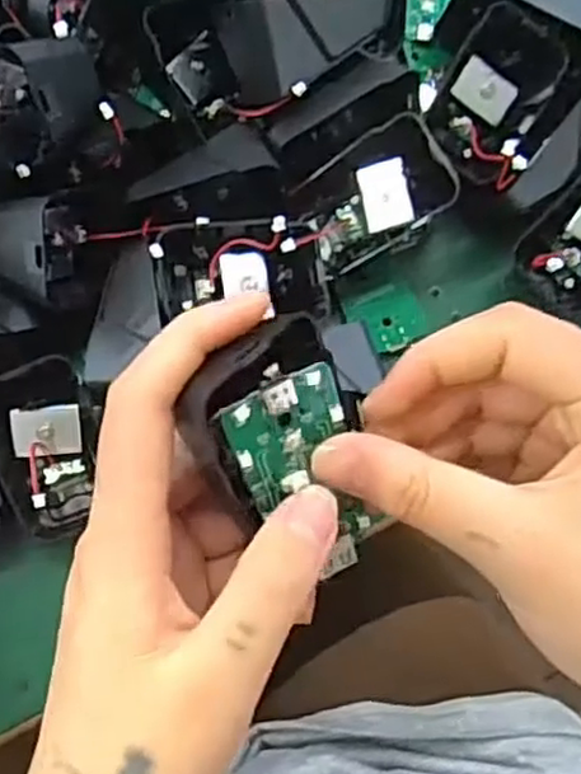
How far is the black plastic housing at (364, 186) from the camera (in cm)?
35.6
